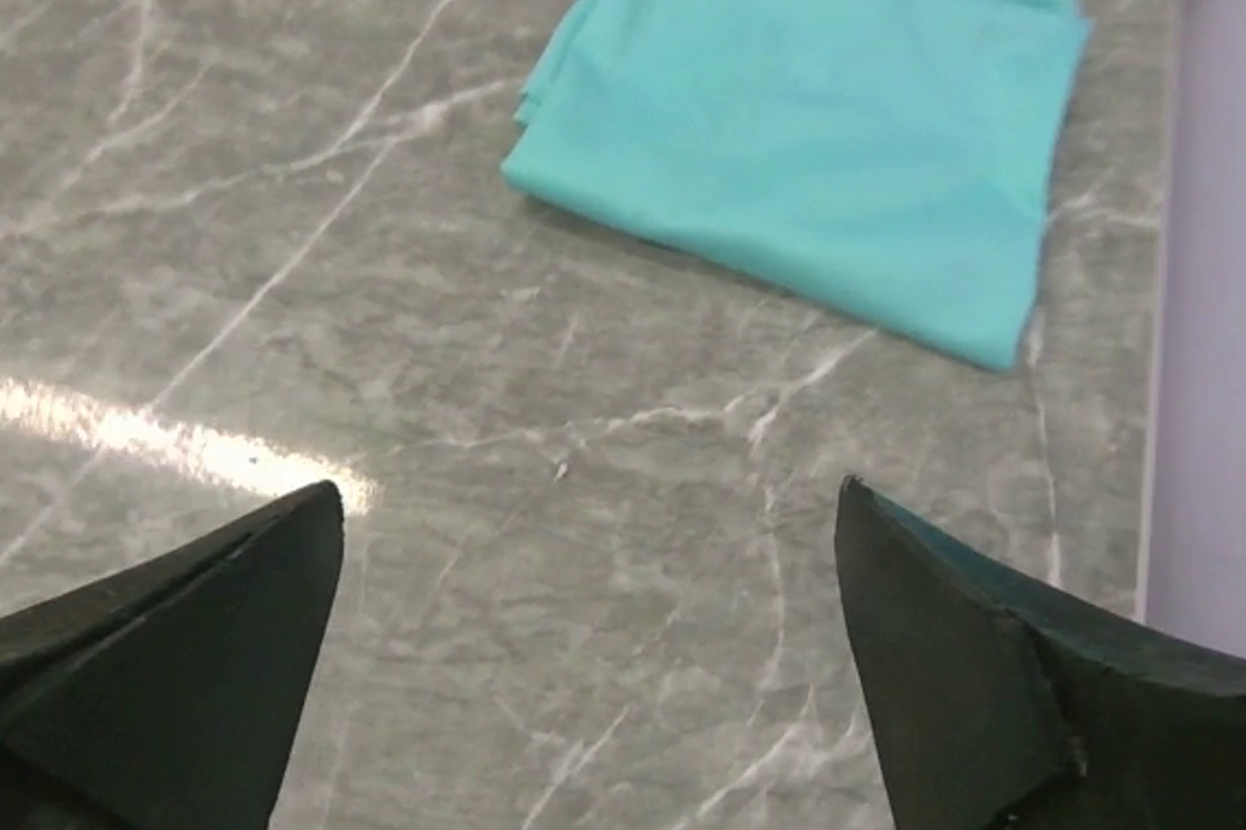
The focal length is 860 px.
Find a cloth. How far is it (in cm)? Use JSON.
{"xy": [765, 97], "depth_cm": 40.3}
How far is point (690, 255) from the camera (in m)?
0.41
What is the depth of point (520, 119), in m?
0.41
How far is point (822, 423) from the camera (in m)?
0.39
